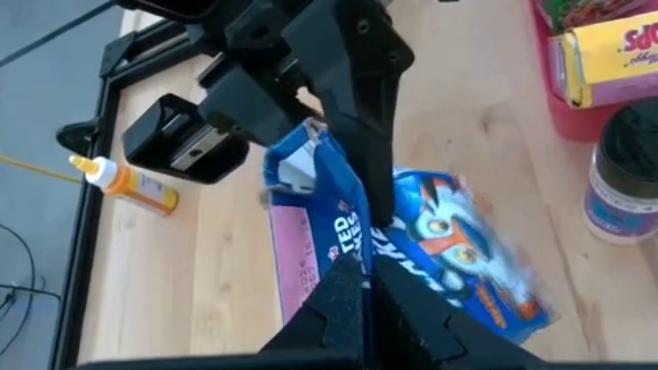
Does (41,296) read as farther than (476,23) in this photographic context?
Yes

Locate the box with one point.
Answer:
[321, 223]

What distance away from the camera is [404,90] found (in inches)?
15.69

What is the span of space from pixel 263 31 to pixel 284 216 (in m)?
0.080

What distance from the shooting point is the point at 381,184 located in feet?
0.463

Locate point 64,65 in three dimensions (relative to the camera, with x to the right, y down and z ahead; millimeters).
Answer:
(-1555, -701, 2499)

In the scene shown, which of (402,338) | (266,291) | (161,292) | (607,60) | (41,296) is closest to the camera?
(402,338)

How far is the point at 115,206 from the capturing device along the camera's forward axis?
51.7 cm

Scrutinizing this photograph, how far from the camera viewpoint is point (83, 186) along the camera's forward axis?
1.741 feet

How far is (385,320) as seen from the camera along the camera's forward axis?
85mm

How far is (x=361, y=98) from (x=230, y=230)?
1.013 feet

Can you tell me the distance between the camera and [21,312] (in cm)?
183.8

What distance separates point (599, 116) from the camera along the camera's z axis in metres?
0.270

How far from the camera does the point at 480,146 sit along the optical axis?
0.347 m

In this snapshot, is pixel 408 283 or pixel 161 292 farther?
pixel 161 292

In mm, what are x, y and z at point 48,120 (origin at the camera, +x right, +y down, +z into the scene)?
(-1549, -353, 2342)

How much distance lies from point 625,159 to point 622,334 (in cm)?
12.9

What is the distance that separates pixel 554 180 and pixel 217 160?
24.1cm
